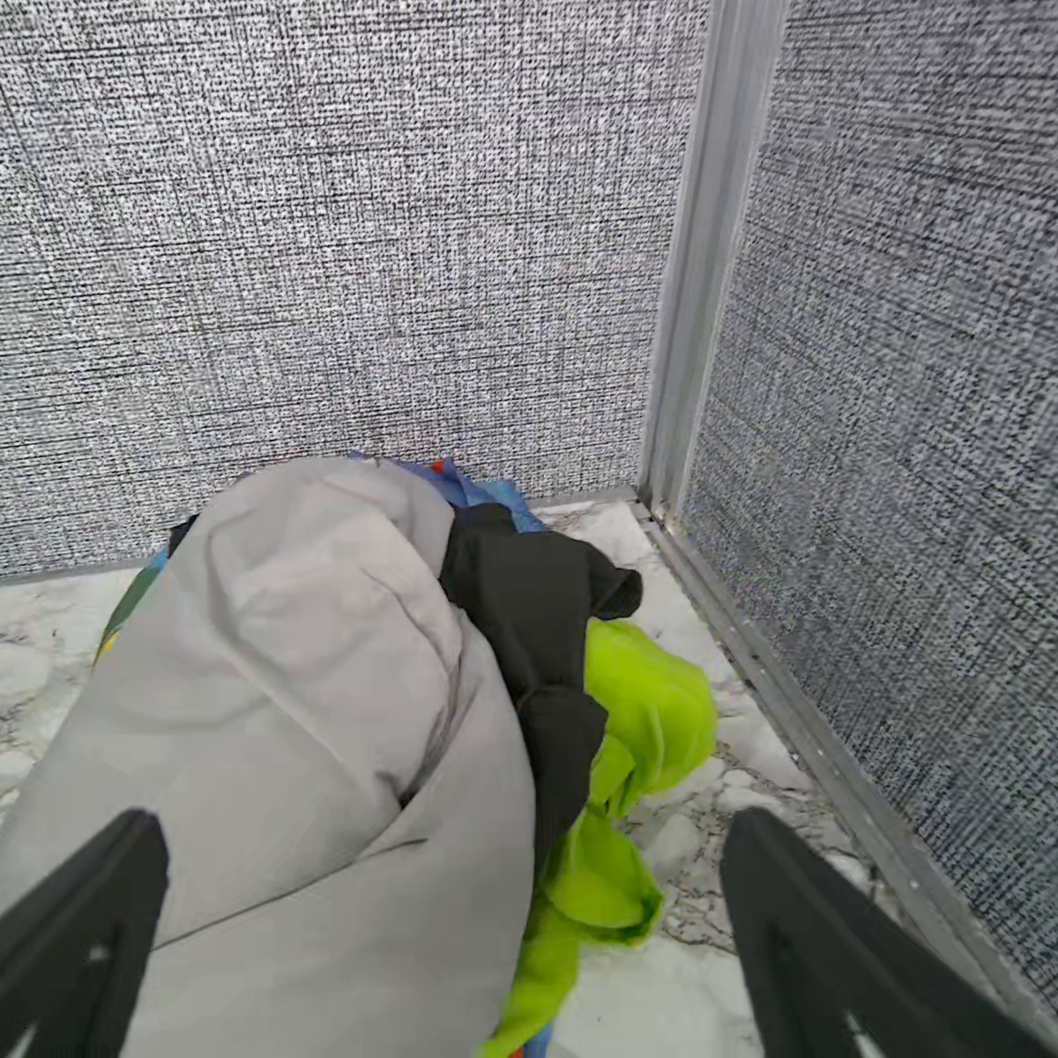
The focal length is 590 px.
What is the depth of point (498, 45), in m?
0.410
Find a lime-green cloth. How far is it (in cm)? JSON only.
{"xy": [597, 901], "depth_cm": 25.1}
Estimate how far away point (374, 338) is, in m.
0.510
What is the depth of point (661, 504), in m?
0.606
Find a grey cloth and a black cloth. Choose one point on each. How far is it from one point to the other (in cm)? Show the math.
Grey cloth: pixel (291, 711), depth: about 23.3 cm
Black cloth: pixel (532, 582), depth: about 29.3 cm
Gap across the image: about 11.1 cm
Depth gap = 29.3 - 23.3 = 6.0 cm
Straight-line distance = sqrt(gap across the image^2 + depth gap^2) = sqrt(11.1^2 + 6.0^2) = 12.6 cm
